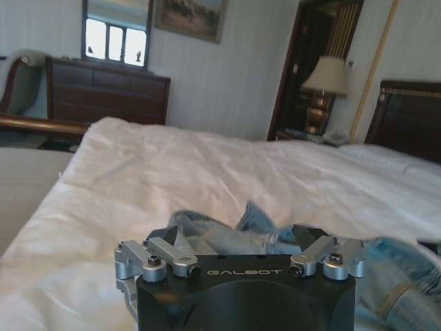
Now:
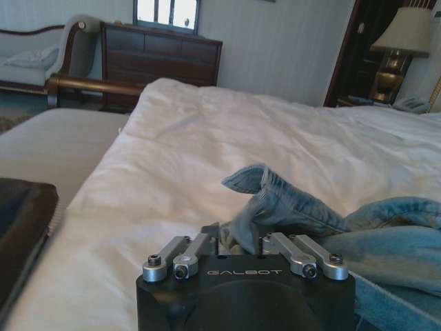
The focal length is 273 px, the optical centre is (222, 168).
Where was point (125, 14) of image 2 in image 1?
[73, 48]
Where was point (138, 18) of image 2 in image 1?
[87, 53]
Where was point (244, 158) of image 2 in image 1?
[169, 201]
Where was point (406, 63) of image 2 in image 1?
[331, 101]
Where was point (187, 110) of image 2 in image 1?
[127, 153]
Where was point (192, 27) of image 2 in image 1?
[142, 63]
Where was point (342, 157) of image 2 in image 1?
[258, 194]
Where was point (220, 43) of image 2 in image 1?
[169, 79]
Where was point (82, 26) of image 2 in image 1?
[25, 61]
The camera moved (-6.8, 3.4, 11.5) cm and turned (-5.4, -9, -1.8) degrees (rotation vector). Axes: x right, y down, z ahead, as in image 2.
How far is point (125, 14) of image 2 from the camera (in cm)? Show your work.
Match in image 1: (73, 48)
Lens distortion: small
Without the rotation = (73, 48) rotated by (5.4, 9, 1.8) degrees = (123, 22)
Parallax in y = 22 − 14 = 8 px, too small to triangulate
Depth ≈ 290.6 cm
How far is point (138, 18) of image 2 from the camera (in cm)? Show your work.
Match in image 1: (87, 53)
Lens distortion: small
Without the rotation = (87, 53) rotated by (5.4, 9, 1.8) degrees = (136, 26)
Parallax in y = 26 − 18 = 8 px, too small to triangulate
Depth ≈ 291.6 cm
